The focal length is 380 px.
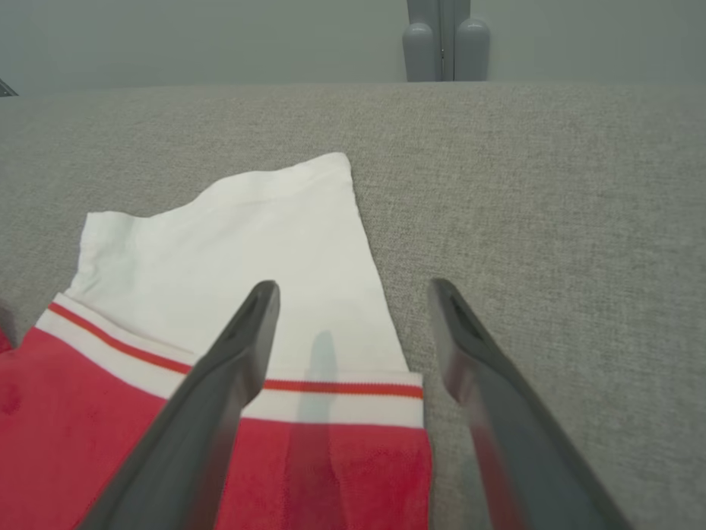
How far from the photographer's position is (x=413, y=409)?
0.387 feet

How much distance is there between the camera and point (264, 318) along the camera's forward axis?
0.091 meters

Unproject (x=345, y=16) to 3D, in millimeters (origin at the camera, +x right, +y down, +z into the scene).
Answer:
(-10, -309, 454)

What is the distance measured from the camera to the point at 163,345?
14.4 centimetres

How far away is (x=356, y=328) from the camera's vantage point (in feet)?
0.446

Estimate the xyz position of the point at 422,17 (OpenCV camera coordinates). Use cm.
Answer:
(8.2, -29.2, 43.3)

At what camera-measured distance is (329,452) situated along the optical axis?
11.6cm

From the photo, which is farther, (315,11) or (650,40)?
(315,11)

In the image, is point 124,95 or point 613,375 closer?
point 613,375

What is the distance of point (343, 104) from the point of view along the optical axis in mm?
217

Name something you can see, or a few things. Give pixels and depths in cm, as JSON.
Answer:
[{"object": "white sleeve", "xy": [233, 276], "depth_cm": 15.8}, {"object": "grey post", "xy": [447, 41], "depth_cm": 45.1}]

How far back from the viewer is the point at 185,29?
0.528 m

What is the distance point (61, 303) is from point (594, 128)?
25.3cm

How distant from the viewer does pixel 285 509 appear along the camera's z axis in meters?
0.110

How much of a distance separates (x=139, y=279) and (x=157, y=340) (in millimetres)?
35

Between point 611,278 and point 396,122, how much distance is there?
124 mm

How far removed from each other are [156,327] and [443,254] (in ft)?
0.395

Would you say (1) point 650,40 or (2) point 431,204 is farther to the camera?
(1) point 650,40
